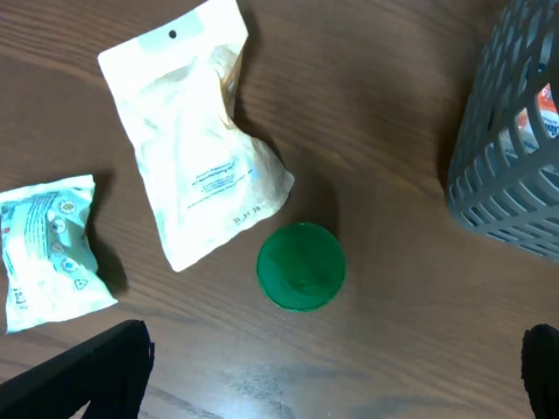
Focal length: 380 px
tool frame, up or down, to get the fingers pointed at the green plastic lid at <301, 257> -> Go down.
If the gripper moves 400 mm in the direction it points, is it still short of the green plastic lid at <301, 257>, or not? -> nope
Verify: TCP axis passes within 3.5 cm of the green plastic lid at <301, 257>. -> nope
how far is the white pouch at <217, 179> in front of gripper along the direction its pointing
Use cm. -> About 23.6 cm, forward only.
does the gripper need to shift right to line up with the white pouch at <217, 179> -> nope
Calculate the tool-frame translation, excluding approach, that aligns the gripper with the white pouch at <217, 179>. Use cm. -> The gripper should go 10.4 cm left and 4.9 cm down.
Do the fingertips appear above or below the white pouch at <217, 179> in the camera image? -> The fingertips appear below the white pouch at <217, 179> in the camera image.
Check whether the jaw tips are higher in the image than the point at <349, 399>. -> Yep.
